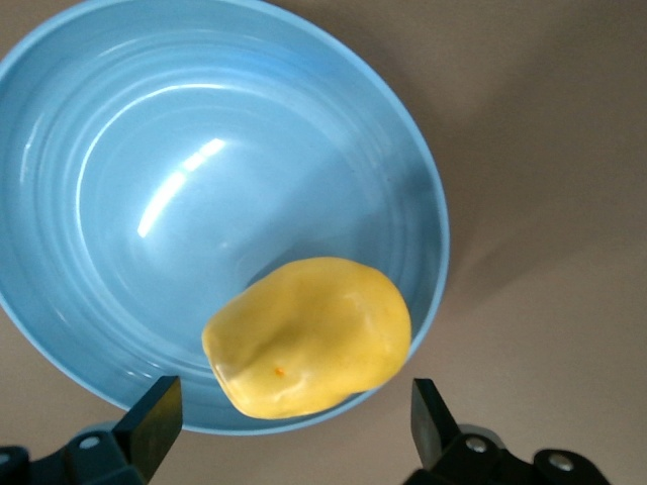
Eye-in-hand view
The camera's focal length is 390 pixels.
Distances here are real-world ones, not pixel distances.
need distance the point at (412, 290) to the point at (396, 262)
That's roughly 0.014 metres.
Tell me the distance between the point at (530, 453) and the point at (244, 454).
Just about 0.176 metres.
Can you see whether the point at (530, 453) or the point at (197, 248) is farther from the camera?
That's the point at (530, 453).
what is distance of the point at (244, 454) to the camera
About 0.247 metres from the camera.
Say the depth of the point at (524, 345).
That's 0.202 metres.
I need the actual distance from the point at (197, 248) to the point at (539, 343), not the on-screen one.
They're about 0.179 metres apart.
Please tell me the depth of the point at (412, 290) as seen from the camera.
That's 0.171 metres.
